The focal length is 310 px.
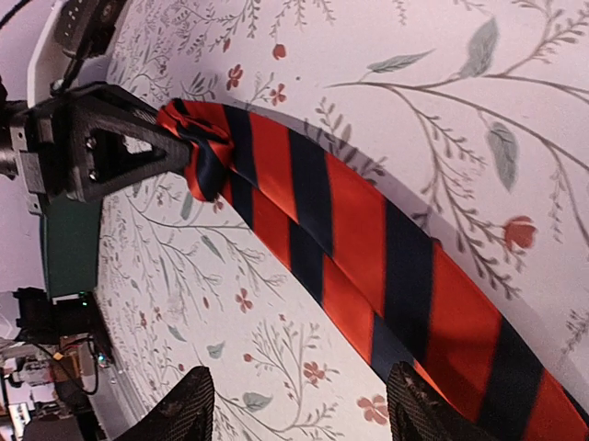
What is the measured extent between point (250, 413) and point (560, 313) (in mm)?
180

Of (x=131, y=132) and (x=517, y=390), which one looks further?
(x=131, y=132)

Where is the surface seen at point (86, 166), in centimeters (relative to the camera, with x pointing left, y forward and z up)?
(12.8, 16.0, 3.1)

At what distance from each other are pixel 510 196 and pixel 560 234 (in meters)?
0.022

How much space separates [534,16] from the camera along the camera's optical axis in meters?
0.073

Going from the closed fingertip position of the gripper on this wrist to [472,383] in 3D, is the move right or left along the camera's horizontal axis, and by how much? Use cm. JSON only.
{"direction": "right", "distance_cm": 5.8}

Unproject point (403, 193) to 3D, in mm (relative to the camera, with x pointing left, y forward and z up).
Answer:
(-40, 112, 9)

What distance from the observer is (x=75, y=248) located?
37.1 cm

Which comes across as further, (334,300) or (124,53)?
(124,53)

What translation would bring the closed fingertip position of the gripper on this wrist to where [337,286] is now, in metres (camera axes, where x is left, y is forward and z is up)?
(-0.016, 0.033, 0.024)

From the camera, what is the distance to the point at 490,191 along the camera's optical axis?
0.299ft

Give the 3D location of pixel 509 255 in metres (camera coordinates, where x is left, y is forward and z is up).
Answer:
(-0.070, 0.086, -0.012)

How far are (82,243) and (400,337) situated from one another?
439mm

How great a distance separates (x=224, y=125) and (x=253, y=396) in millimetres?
164

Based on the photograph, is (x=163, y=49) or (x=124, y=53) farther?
(x=124, y=53)

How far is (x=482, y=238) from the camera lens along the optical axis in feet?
0.305

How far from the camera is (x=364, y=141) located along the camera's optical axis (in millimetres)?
123

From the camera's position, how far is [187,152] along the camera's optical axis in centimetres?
17.2

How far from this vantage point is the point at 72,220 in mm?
352

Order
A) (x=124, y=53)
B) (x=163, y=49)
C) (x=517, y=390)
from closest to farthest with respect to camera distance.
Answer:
1. (x=517, y=390)
2. (x=163, y=49)
3. (x=124, y=53)

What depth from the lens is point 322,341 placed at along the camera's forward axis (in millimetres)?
138

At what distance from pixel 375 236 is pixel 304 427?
114mm

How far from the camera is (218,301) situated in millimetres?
191

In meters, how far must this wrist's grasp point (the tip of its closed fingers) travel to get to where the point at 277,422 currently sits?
0.095

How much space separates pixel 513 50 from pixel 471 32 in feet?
0.057

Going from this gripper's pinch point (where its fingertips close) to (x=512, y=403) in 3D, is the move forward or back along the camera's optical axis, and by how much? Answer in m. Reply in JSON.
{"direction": "back", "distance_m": 0.018}

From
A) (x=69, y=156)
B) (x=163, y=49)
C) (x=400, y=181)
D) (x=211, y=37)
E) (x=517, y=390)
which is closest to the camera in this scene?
(x=517, y=390)
